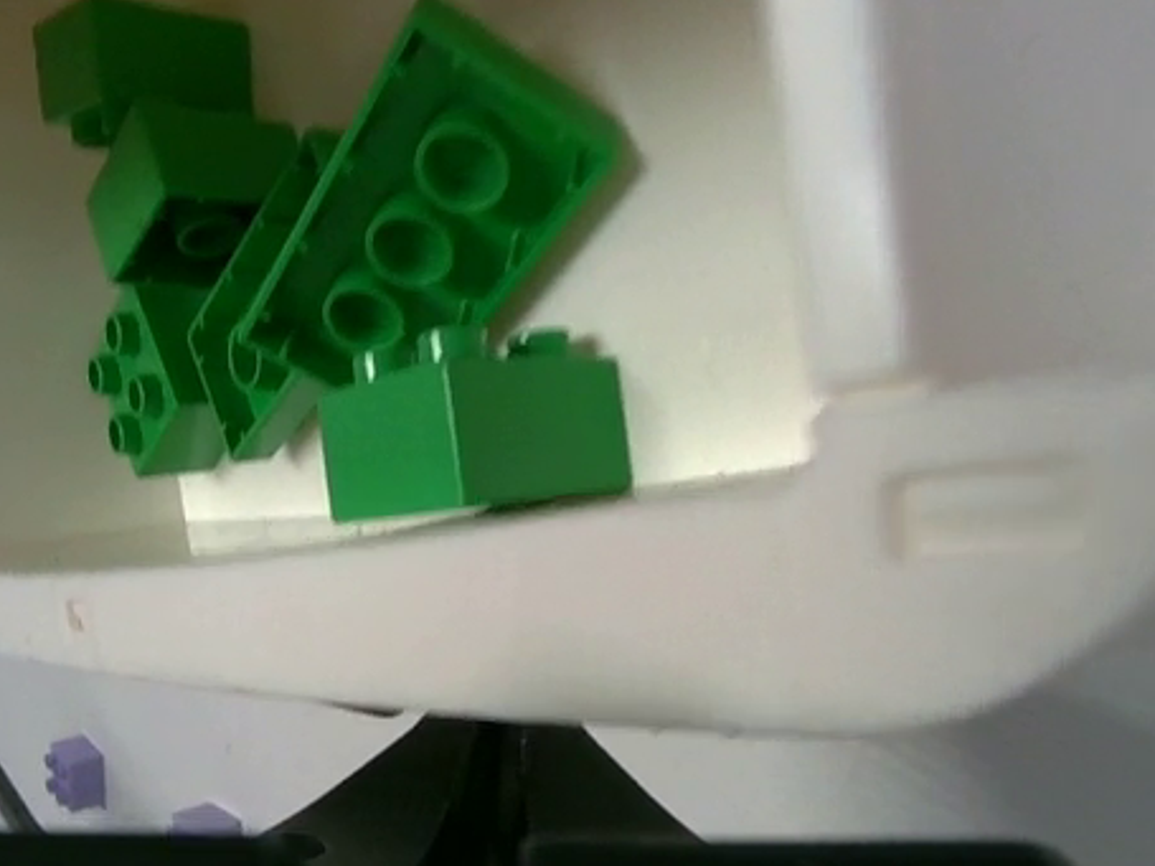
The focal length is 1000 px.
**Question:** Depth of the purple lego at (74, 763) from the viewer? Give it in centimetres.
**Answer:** 56.4 cm

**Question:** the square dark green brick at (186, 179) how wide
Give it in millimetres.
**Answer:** 30 mm

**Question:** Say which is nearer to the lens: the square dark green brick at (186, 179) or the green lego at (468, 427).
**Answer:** the green lego

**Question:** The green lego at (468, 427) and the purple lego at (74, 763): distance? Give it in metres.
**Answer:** 0.522 m

